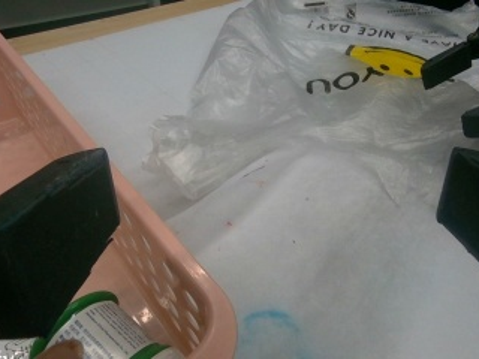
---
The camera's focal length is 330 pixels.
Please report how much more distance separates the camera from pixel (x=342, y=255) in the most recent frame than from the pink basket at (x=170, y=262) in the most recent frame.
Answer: How much farther pixel (x=342, y=255) in the most recent frame is than the pink basket at (x=170, y=262) in the most recent frame from the camera: 91 millimeters.
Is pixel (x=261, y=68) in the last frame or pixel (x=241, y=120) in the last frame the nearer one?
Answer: Of the two, pixel (x=261, y=68) in the last frame and pixel (x=241, y=120) in the last frame, the one nearest the camera is pixel (x=241, y=120) in the last frame.
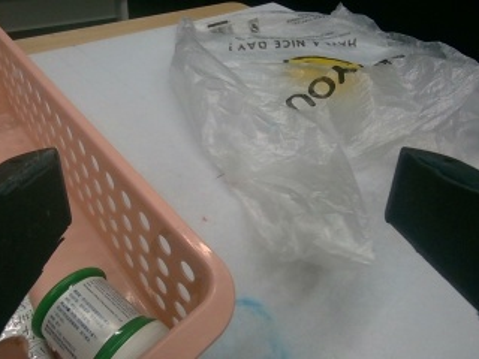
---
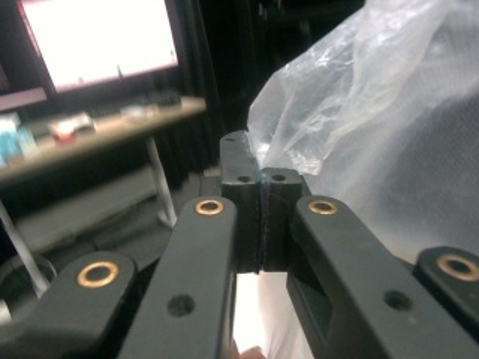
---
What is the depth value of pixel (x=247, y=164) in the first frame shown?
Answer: Pixel (x=247, y=164) in the first frame shown is at a depth of 258 millimeters.
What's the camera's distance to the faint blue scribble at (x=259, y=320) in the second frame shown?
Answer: In camera coordinates, the faint blue scribble at (x=259, y=320) in the second frame shown has a depth of 184 millimeters.
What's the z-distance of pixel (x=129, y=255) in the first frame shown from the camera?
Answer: The depth at pixel (x=129, y=255) in the first frame shown is 169 millimeters.
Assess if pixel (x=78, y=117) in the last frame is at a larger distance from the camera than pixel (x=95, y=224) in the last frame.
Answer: No.
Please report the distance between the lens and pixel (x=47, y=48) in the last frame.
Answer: Along the camera's viewing axis, pixel (x=47, y=48) in the last frame is 1295 millimeters out.
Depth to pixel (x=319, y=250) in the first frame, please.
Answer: The camera is separated from pixel (x=319, y=250) in the first frame by 206 millimeters.
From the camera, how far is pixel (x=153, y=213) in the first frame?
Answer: The camera sees pixel (x=153, y=213) in the first frame at a depth of 121 millimeters.
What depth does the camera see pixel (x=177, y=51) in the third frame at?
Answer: The estimated depth of pixel (x=177, y=51) in the third frame from the camera is 1628 millimeters.
